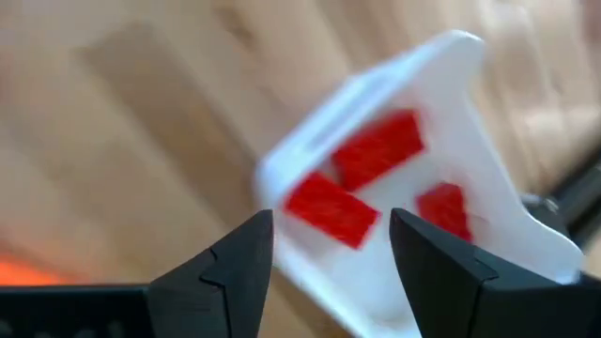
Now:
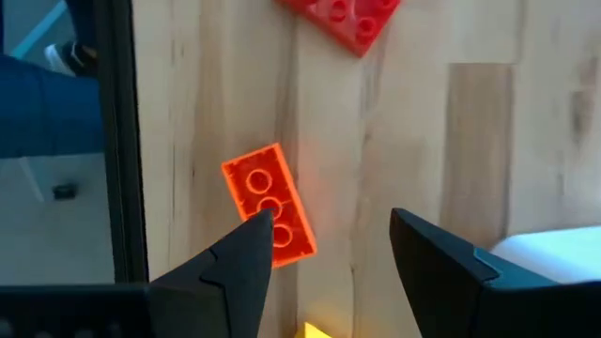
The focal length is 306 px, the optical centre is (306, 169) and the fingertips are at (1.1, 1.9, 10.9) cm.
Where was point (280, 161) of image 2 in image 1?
out of view
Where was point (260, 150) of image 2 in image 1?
out of view
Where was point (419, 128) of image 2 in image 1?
[100, 133]
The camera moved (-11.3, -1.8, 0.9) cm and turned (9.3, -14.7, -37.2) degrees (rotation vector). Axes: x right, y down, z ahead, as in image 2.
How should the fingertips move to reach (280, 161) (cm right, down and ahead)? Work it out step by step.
Same point in image 1: out of view, so can't triangulate
Estimated depth ≈ 15.8 cm
Right of the camera = (x - centre x) * depth / focal length = (280 - 306) * 15.8 / 306 = -1.3 cm
Down from the camera = (y - centre y) * depth / focal length = (161 - 169) * 15.8 / 306 = -0.4 cm
From the fingertips = (right, down, depth) - fingertips = (-1.3, -0.4, 15.8) - (1.1, 1.9, 10.9) = (-2.4, -2.3, 4.9) cm
Between the fingers? no
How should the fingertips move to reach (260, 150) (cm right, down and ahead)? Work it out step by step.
Same point in image 1: out of view, so can't triangulate
Estimated depth ≈ 15.9 cm
Right of the camera = (x - centre x) * depth / focal length = (260 - 306) * 15.9 / 306 = -2.4 cm
Down from the camera = (y - centre y) * depth / focal length = (150 - 169) * 15.9 / 306 = -1.0 cm
From the fingertips = (right, down, depth) - fingertips = (-2.4, -1.0, 15.9) - (1.1, 1.9, 10.9) = (-3.5, -2.9, 5.0) cm
Between the fingers? no
